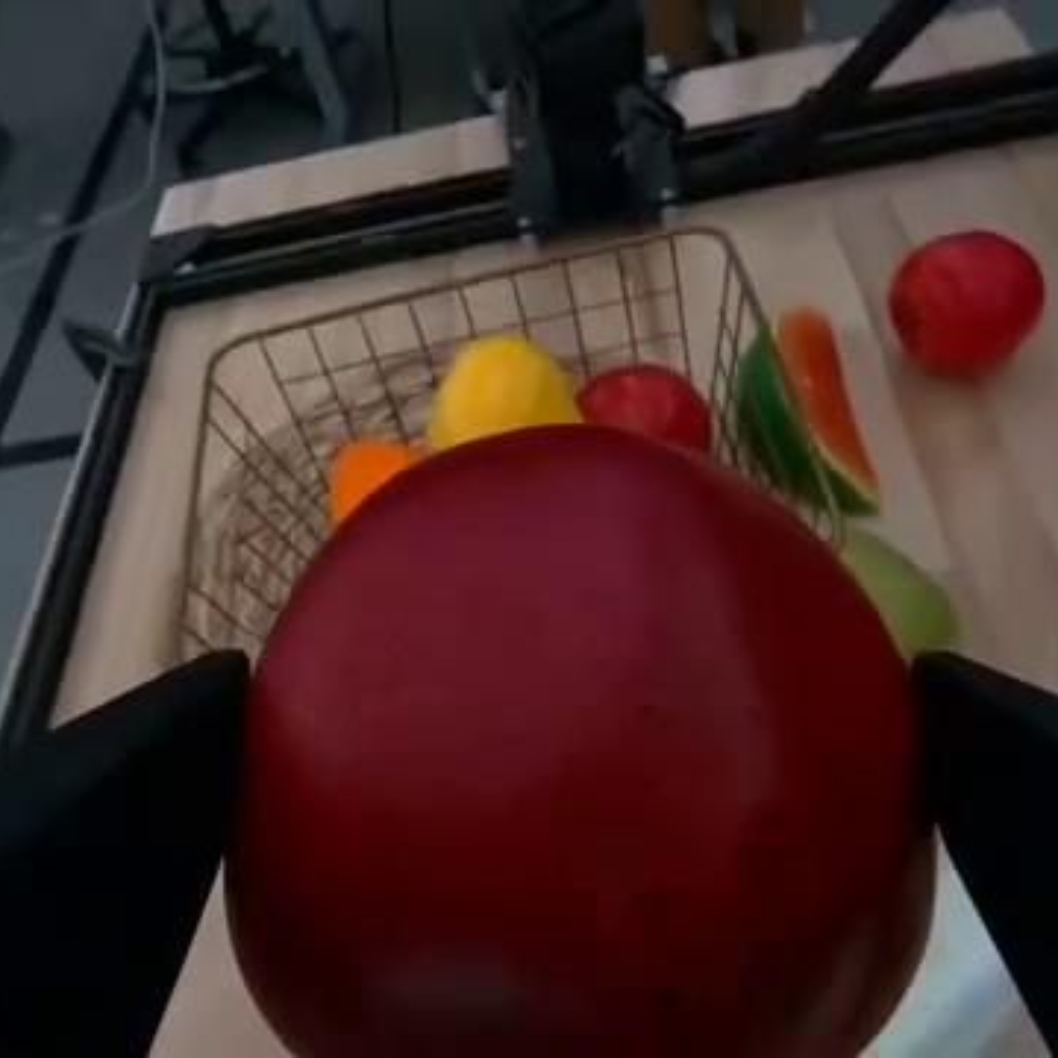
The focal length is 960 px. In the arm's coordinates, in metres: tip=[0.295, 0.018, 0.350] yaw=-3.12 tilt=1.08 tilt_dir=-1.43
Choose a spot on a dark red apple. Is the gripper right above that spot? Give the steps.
Dark red apple: pixel (583, 847)
Where the gripper would land: (596, 703)
Gap right in the picture ≈ 0.001 m
Gap up in the picture ≈ -0.025 m
Picture right, in the arm's axes = (cos(yaw), sin(yaw)) = (cos(-3.12), sin(-3.12)) = (-1.000, -0.022)
Picture up, in the arm's axes = (-sin(yaw), cos(yaw)) = (0.022, -1.000)
Move = gap right × picture right + gap up × picture up = 0.001 × (-1.000, -0.022) + (-0.025) × (0.022, -1.000) = (-0.002, 0.025) m
Goal = tip + move = (0.295, 0.018) + (-0.002, 0.025) = (0.293, 0.043) m
Length of the move = √((-0.002)² + 0.025²) = 0.025 m
Lined up (within 0.02 m)? 0.025 ≥ 0.02, so no
